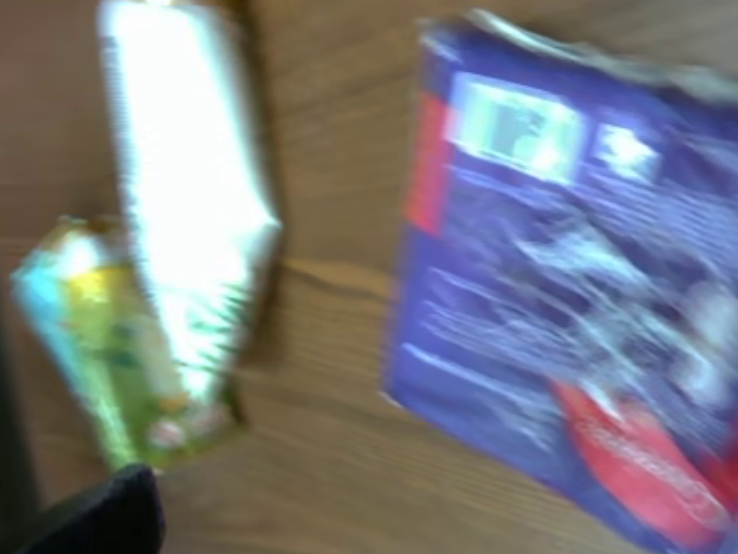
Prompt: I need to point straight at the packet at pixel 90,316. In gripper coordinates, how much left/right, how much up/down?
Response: left by 18.1 centimeters and down by 7.1 centimeters

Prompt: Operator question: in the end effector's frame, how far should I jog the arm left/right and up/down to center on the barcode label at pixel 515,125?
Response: right by 1.7 centimeters and up by 4.1 centimeters

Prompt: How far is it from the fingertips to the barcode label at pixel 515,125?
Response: about 10.1 centimeters

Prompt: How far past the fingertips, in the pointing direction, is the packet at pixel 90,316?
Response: about 19.1 centimeters

